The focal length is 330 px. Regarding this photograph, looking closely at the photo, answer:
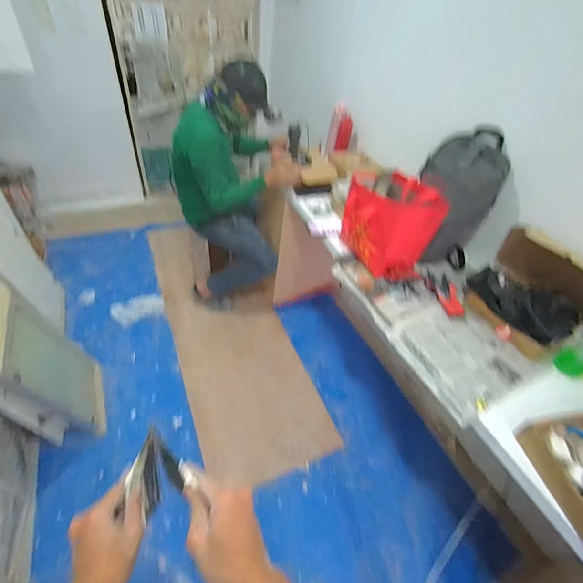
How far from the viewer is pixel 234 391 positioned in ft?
5.282

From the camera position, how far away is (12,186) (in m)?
2.042

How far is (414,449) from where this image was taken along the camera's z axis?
1574 mm

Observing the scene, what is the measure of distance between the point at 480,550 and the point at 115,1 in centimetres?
350.2

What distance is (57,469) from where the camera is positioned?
1349 mm

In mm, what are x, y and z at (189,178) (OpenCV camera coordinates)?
(-502, -556, 1622)

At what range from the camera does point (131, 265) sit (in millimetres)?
2351

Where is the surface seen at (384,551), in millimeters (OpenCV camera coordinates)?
(368, 1025, 1298)

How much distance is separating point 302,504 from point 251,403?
48.0 centimetres

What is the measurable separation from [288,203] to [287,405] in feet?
3.325

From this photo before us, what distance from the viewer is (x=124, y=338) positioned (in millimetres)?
1863

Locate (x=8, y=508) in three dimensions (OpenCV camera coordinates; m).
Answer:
(-0.975, 0.750, 1.135)

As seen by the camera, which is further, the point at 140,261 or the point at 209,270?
the point at 140,261

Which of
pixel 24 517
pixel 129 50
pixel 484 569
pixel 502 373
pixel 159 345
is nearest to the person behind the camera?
pixel 502 373

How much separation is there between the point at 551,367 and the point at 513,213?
508 mm

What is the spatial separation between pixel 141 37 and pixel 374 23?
151.4cm

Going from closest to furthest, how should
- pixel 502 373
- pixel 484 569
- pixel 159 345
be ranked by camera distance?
pixel 502 373, pixel 484 569, pixel 159 345

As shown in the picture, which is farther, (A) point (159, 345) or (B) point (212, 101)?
(A) point (159, 345)

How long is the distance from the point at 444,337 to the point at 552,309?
340 millimetres

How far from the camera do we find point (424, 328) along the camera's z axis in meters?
1.031

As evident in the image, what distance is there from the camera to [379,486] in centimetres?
146.7

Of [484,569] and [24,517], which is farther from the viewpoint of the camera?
[484,569]

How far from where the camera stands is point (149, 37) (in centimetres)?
220.4
